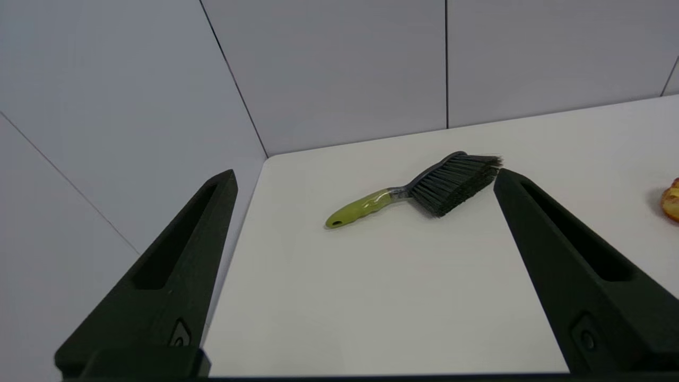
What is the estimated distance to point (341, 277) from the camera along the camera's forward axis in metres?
0.512

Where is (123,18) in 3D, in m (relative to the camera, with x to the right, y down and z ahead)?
(-0.273, -0.218, 0.418)

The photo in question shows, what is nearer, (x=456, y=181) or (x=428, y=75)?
(x=456, y=181)

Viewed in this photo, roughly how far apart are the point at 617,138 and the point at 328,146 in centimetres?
54.4

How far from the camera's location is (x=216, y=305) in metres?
0.517

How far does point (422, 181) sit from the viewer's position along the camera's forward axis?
0.574 meters

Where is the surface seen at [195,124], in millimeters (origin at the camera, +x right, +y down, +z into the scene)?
(-236, -112, 538)

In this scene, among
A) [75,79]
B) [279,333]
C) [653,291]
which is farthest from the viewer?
[279,333]

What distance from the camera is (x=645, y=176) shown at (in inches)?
20.44

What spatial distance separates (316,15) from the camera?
0.589 metres

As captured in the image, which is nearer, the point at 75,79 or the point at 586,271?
the point at 586,271

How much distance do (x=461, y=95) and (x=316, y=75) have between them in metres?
0.289

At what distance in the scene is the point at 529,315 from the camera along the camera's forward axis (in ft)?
1.341

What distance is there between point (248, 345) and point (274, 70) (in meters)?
0.484

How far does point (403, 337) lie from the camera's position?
0.424 meters

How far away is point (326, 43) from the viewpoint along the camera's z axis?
620mm

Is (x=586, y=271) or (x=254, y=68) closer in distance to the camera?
(x=586, y=271)

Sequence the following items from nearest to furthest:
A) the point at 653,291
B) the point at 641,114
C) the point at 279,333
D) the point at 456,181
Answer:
the point at 653,291 < the point at 279,333 < the point at 456,181 < the point at 641,114

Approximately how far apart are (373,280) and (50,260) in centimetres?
36.6

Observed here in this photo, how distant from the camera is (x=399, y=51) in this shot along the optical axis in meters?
0.626

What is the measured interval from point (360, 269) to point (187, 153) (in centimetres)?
31.2

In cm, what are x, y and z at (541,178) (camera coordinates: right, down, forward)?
(32.6, -2.8, 56.5)

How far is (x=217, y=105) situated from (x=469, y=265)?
1.620 feet
